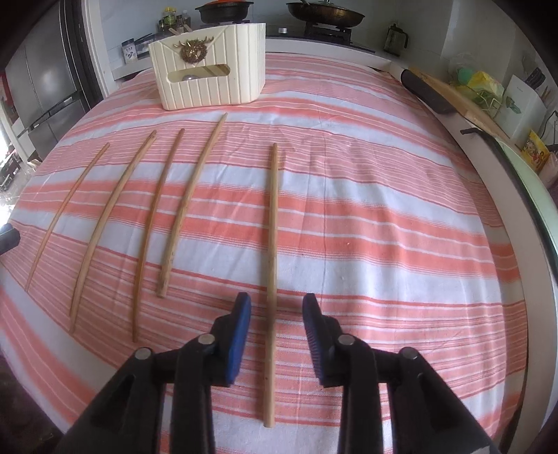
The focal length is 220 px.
Q1. is point x=193, y=138 behind point x=217, y=416 depth-wise
A1. Yes.

Q2. Camera-to-holder at x=209, y=73 range, in cm?
A2. Approximately 21.3 centimetres.

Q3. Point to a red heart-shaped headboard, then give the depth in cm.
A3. No red heart-shaped headboard visible.

